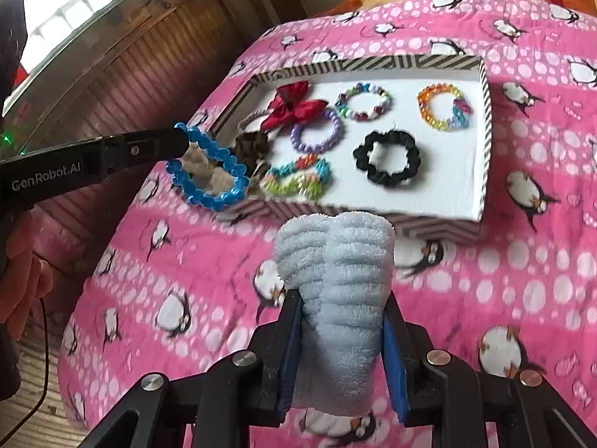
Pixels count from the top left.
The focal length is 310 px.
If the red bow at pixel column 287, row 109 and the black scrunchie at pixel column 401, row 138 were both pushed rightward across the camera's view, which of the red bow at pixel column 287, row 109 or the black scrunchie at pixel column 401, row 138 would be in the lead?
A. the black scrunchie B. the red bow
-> A
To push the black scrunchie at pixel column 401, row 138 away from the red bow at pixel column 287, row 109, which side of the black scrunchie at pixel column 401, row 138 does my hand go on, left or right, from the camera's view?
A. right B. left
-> B
